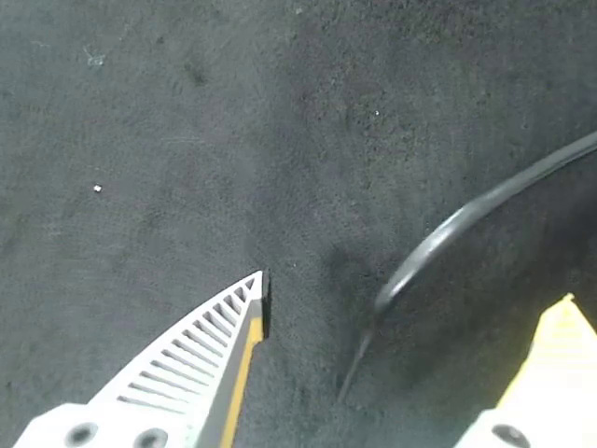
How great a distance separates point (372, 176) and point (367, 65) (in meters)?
0.04

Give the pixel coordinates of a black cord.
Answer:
(438, 243)

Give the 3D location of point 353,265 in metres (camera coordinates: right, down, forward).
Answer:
(0.021, 0.015, 0.136)

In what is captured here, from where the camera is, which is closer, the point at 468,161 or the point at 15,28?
the point at 468,161

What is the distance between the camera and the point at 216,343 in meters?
0.10

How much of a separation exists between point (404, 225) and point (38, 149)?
14.8 cm

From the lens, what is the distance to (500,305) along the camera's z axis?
125 millimetres

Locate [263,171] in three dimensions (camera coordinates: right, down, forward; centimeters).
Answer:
(-0.9, -1.7, 14.8)

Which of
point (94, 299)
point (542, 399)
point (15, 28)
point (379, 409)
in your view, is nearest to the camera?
point (542, 399)

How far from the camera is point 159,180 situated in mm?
158

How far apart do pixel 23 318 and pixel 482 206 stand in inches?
6.82

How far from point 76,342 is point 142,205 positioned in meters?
0.06

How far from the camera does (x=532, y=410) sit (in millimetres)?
78

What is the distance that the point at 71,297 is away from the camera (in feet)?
0.54

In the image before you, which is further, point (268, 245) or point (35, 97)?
point (35, 97)

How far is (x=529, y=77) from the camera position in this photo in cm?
13.0

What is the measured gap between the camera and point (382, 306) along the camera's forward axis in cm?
13.3

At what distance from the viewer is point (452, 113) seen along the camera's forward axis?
0.441ft
